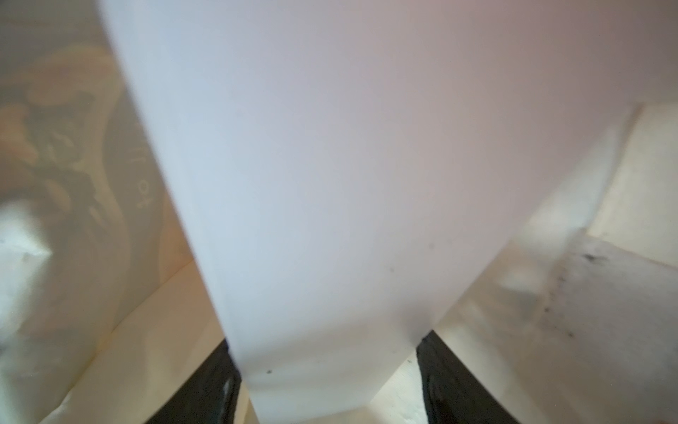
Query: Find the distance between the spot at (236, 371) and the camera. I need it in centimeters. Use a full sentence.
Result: Measured from the camera, the spot at (236, 371) is 8.6 centimeters away.
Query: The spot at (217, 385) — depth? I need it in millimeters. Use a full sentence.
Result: Relative to the camera, the spot at (217, 385) sits at a depth of 75 millimeters.
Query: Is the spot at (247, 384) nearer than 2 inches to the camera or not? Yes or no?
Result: no
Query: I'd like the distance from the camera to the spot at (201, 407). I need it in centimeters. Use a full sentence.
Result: The camera sees the spot at (201, 407) at a depth of 6.6 centimeters.
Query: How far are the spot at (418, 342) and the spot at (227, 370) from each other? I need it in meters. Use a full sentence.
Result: The distance of the spot at (418, 342) from the spot at (227, 370) is about 0.070 meters.
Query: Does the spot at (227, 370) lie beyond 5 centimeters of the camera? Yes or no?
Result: yes
